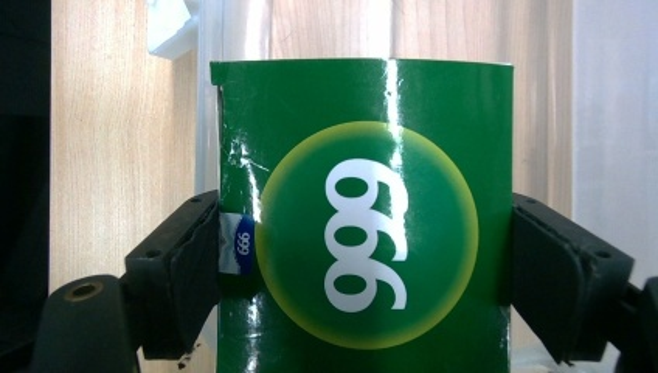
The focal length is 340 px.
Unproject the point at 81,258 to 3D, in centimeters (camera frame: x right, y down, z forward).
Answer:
(-15.3, 4.5, 20.7)

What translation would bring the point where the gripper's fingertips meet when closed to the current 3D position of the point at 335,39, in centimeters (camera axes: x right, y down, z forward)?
(-0.4, -9.8, 9.9)

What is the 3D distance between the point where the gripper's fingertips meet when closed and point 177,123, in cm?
14.8

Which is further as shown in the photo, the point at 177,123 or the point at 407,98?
the point at 177,123

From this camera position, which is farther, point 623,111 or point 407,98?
point 623,111

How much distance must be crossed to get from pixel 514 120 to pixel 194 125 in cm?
20.1

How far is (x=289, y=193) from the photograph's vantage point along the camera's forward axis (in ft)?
0.257

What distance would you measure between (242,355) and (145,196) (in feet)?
0.522

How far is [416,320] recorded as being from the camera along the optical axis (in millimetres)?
79

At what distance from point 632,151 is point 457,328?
0.711ft

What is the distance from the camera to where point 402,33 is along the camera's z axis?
0.212 metres

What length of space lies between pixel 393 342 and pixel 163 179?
0.179 metres

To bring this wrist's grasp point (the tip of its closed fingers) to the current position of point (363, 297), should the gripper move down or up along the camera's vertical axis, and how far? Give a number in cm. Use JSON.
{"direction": "down", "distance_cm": 1.9}

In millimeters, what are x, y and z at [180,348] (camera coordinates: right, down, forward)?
(-30, 33, 67)

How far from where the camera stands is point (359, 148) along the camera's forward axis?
76mm

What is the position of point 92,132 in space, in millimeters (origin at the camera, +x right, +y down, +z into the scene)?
(-147, -33, 208)

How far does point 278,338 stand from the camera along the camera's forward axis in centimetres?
8.2

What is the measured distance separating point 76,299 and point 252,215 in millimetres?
36

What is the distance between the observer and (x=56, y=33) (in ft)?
0.687

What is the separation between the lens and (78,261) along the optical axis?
20.7cm

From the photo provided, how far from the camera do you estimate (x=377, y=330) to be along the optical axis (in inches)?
3.12

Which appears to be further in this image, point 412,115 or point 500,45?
point 500,45

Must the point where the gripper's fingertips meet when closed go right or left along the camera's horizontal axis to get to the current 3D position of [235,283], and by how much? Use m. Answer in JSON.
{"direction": "left", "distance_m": 0.032}

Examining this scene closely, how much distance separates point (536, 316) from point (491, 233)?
0.020 meters

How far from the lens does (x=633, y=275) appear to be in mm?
211
